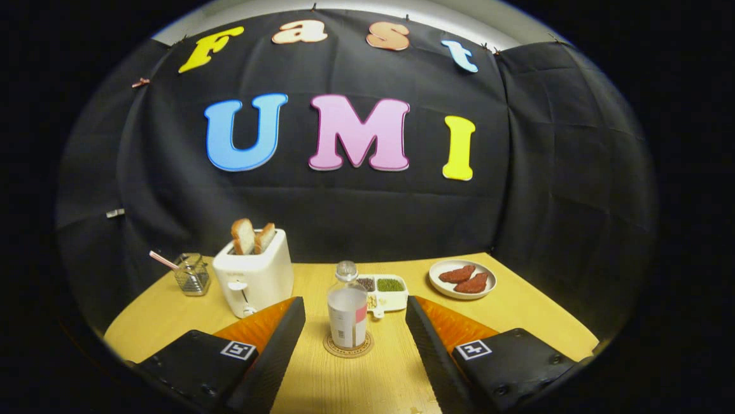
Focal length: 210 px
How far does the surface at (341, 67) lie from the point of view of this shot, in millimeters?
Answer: 585
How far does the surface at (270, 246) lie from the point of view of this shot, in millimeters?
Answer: 361
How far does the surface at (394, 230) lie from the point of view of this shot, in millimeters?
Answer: 735
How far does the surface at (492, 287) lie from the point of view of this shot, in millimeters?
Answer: 415
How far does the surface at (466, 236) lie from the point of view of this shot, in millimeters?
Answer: 858
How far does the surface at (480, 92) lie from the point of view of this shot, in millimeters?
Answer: 759
